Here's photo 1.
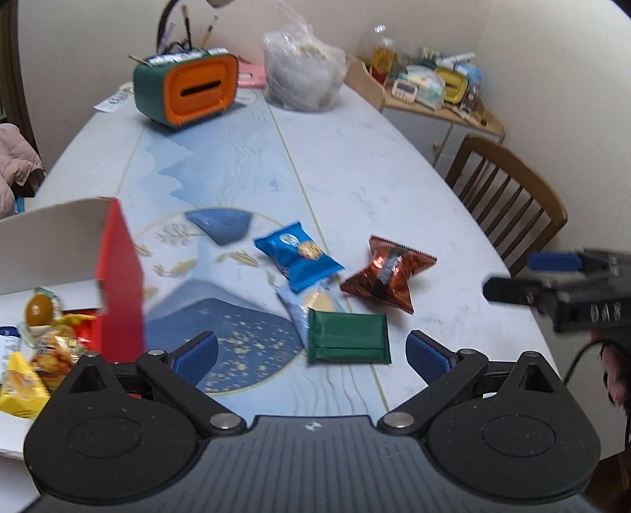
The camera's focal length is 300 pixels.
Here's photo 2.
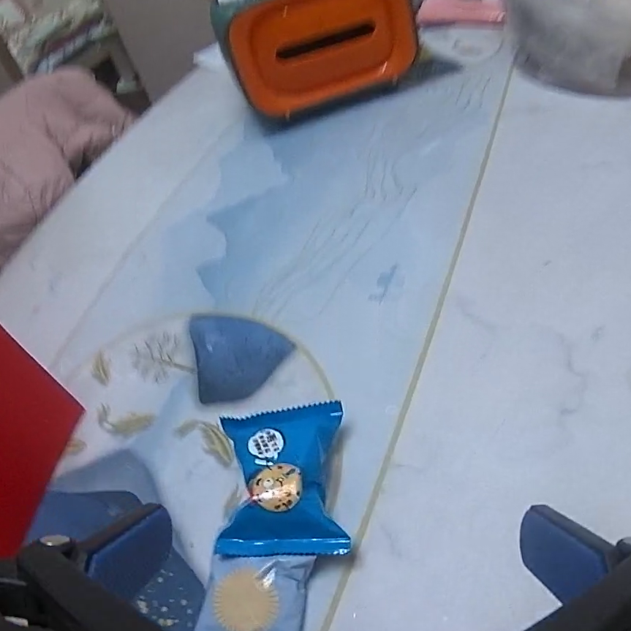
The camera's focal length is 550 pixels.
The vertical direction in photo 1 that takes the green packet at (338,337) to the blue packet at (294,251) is up.
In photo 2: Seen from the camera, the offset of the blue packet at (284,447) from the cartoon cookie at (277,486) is 0.002 meters right, 0.017 meters up and 0.017 meters forward.
